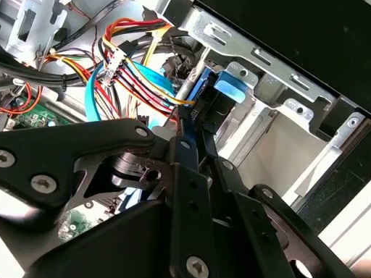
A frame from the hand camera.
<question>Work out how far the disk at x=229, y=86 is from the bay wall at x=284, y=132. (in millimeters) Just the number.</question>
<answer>128</answer>
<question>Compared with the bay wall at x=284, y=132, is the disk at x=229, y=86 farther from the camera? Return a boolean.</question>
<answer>False</answer>
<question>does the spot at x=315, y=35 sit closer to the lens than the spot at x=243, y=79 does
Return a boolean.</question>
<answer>True</answer>
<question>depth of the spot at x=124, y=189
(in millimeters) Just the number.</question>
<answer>111</answer>
